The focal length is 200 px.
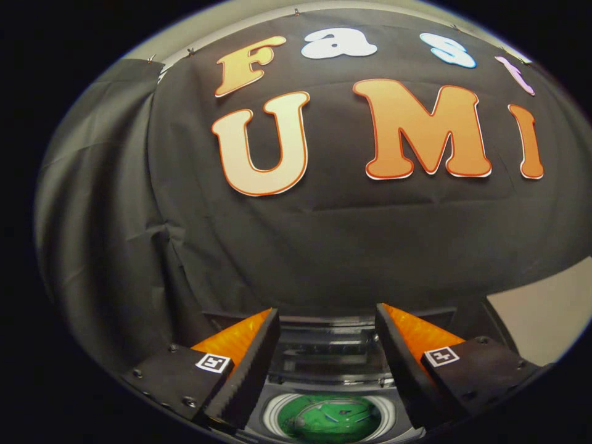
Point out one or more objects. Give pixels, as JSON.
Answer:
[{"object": "green garment", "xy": [333, 420]}, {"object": "raised transparent lid", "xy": [330, 348]}, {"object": "washing machine", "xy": [330, 385]}]

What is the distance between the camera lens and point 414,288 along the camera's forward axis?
495mm

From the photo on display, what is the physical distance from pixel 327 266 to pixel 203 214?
0.46 m

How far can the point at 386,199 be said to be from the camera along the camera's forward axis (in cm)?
45.0

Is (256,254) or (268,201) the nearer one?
(268,201)

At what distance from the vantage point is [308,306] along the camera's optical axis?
24.77 inches

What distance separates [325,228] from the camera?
0.52 m

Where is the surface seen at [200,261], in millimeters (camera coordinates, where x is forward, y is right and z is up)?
(654, -357, -162)

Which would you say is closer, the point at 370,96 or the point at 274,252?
the point at 370,96

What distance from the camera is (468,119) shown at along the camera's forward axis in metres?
0.30

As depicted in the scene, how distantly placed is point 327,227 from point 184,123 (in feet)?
2.17

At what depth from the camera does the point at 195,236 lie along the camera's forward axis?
25.11 inches

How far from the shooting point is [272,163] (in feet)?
1.68

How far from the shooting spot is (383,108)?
380 millimetres

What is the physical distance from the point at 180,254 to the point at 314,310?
1.702ft

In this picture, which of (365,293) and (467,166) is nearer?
(467,166)

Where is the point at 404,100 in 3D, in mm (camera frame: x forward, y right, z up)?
(353, 256, 362)

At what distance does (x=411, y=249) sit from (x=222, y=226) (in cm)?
58.3
